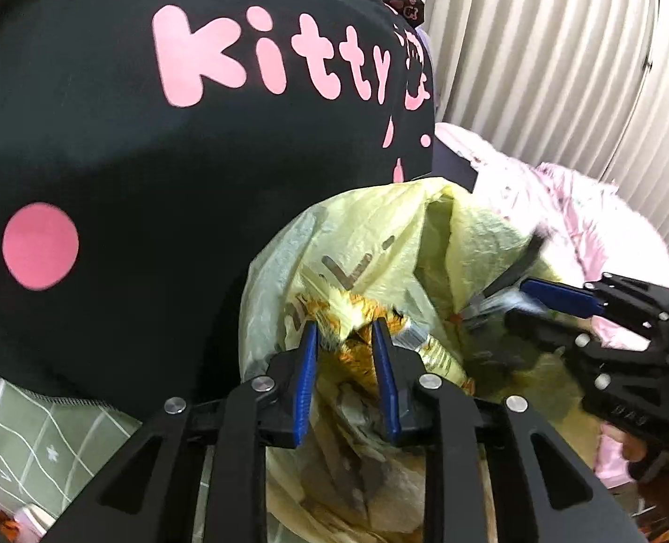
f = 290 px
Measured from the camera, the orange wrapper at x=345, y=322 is 12 cm away.
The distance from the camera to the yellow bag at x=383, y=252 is 16 cm.
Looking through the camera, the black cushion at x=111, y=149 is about 8 cm away.
